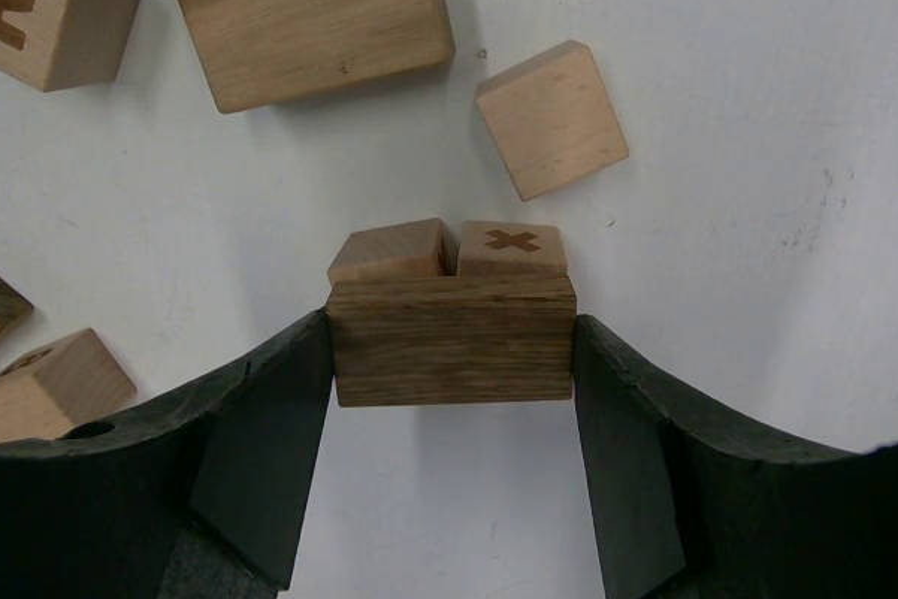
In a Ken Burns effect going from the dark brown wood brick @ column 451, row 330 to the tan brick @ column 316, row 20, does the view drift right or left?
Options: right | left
left
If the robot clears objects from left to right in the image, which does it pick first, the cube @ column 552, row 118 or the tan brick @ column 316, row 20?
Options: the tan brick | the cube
the tan brick
